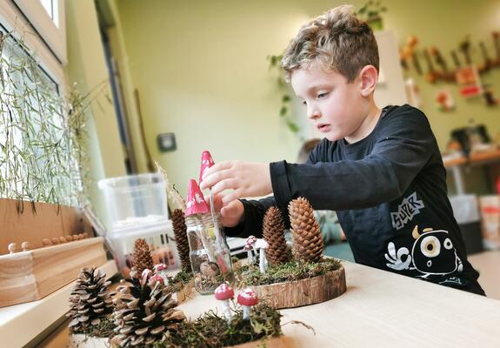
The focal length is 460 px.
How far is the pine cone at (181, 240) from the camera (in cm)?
94.5
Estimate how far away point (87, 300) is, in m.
0.656
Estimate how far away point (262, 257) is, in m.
0.707
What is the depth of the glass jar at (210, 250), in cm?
76.5
